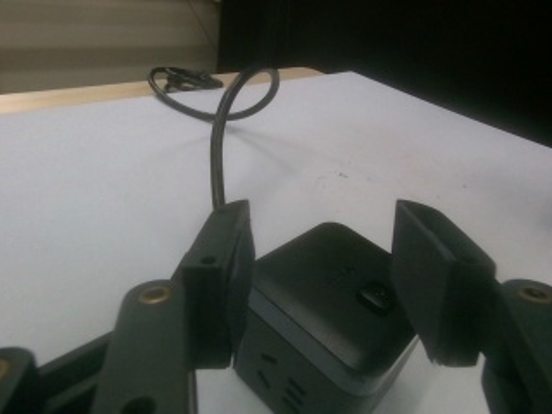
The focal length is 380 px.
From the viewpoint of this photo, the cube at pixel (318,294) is one hundred thirty-one millimetres away.
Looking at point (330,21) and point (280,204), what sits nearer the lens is point (280,204).
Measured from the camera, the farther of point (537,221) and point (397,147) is point (397,147).
